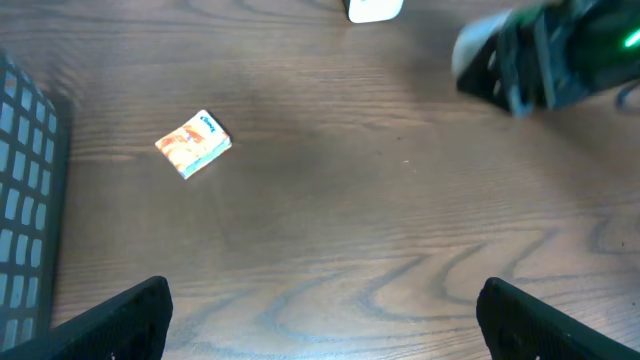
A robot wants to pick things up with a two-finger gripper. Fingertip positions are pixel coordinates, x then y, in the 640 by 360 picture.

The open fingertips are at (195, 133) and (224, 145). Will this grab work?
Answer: No

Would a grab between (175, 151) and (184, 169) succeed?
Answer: No

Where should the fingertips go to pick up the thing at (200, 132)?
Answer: [[176, 127], [212, 177]]

